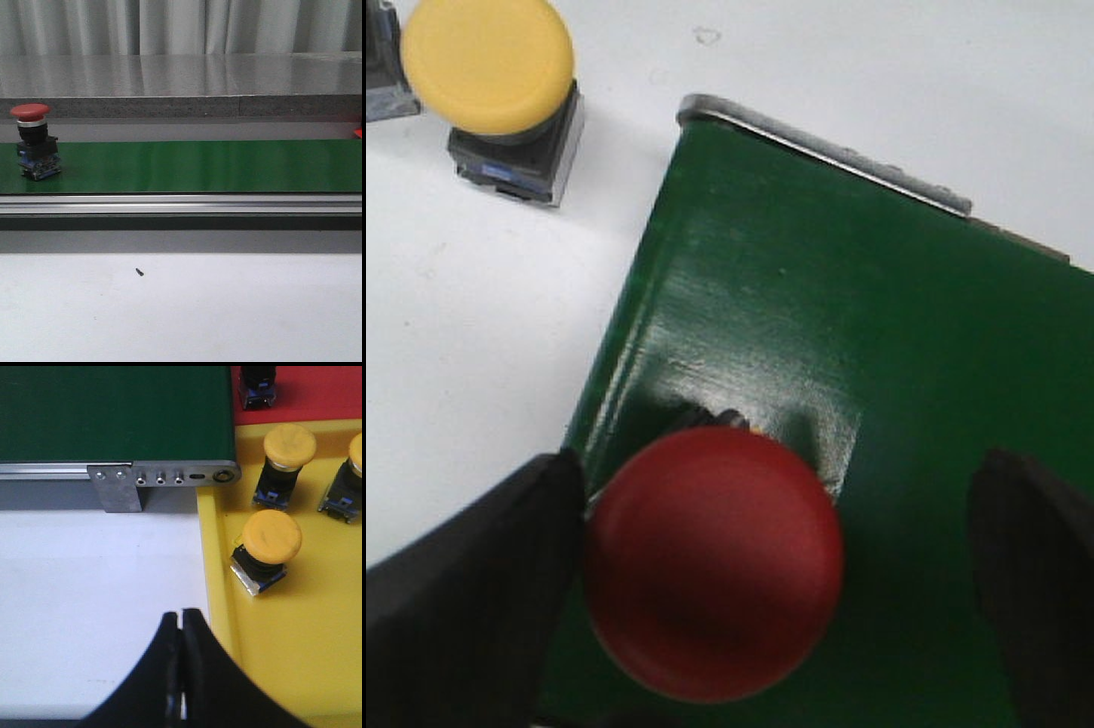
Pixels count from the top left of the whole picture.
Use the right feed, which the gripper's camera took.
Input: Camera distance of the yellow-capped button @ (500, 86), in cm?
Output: The yellow-capped button @ (500, 86) lies at roughly 17.6 cm from the camera.
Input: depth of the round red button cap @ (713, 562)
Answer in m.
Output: The distance between the lens and the round red button cap @ (713, 562) is 0.114 m.
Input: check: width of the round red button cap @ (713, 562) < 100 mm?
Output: yes
